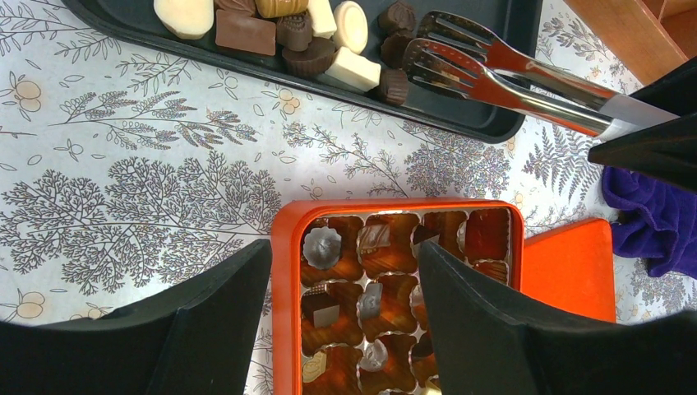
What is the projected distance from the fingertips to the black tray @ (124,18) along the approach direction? 0.130 m
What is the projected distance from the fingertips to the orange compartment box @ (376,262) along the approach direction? 0.054 m
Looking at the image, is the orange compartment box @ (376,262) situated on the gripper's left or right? right
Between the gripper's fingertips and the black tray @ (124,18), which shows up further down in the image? the gripper's fingertips
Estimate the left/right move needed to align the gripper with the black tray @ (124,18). left 0.129 m
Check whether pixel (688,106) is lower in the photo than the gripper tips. no
